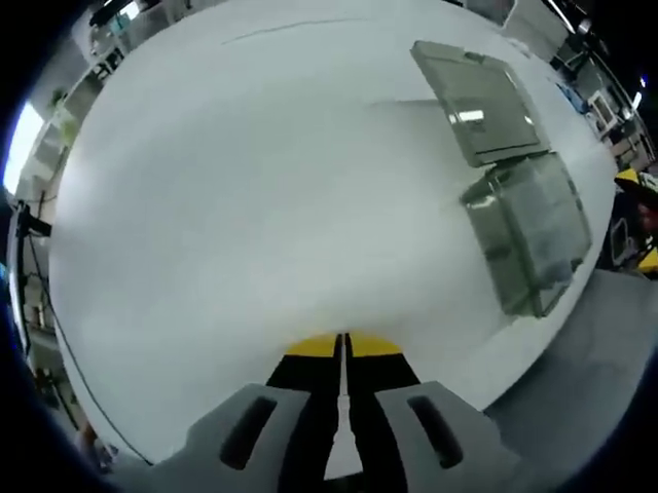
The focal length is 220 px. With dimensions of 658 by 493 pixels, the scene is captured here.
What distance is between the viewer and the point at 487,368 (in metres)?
0.130

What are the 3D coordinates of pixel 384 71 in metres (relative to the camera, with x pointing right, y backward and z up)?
(0.055, -0.198, 0.200)

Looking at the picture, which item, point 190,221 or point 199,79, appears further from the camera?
point 199,79

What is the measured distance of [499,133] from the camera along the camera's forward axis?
13.5 centimetres

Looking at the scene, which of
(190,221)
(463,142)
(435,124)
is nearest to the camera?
(463,142)

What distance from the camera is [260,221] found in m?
0.149

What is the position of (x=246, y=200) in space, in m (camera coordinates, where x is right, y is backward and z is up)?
(-0.068, -0.152, 0.029)

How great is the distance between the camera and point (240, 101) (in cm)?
17.7

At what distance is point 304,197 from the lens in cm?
15.4

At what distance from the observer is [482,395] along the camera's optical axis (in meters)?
0.123

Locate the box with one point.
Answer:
(524, 241)

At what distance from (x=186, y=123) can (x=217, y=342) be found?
8.56 inches

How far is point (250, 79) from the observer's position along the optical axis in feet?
0.612

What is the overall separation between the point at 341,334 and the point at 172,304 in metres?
0.133

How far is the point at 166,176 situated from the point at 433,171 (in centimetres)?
24.5

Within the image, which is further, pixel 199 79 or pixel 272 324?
pixel 199 79

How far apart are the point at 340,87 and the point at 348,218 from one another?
0.145 m

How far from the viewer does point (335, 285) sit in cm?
14.2
